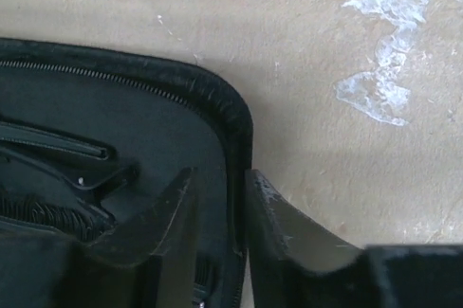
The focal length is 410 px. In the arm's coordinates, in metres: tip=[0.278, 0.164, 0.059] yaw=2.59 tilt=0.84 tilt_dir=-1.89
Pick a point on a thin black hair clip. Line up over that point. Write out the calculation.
Thin black hair clip: at (46, 141)
Going straight down, the gripper lands at: (230, 176)
Error right in the image ~ -0.086 m
Error up in the image ~ 0.012 m
Image right, in the arm's axes = (cos(yaw), sin(yaw)) = (cos(2.59), sin(2.59)) = (-0.852, 0.524)
Image up, in the arm's axes = (-sin(yaw), cos(yaw)) = (-0.524, -0.852)
Move = error right * image right + error up * image up = -0.086 * (-0.852, 0.524) + 0.012 * (-0.524, -0.852) = (0.067, -0.055) m
New position = tip + move = (0.278, 0.164) + (0.067, -0.055) = (0.345, 0.109) m
Distance to move = sqrt(0.067**2 + (-0.055)**2) = 0.087 m
Already lined up (within 0.02 m)? 0.087 >= 0.02, so no
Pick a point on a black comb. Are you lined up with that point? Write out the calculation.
Black comb: at (8, 201)
Going straight down, the gripper lands at: (230, 176)
Error right in the image ~ -0.122 m
Error up in the image ~ -0.021 m
Image right, in the arm's axes = (cos(yaw), sin(yaw)) = (cos(2.59), sin(2.59)) = (-0.852, 0.524)
Image up, in the arm's axes = (-sin(yaw), cos(yaw)) = (-0.524, -0.852)
Move = error right * image right + error up * image up = -0.122 * (-0.852, 0.524) + (-0.021) * (-0.524, -0.852) = (0.115, -0.046) m
New position = tip + move = (0.278, 0.164) + (0.115, -0.046) = (0.393, 0.118) m
Distance to move = sqrt(0.115**2 + (-0.046)**2) = 0.124 m
Lined up (within 0.02 m)? 0.124 >= 0.02, so no
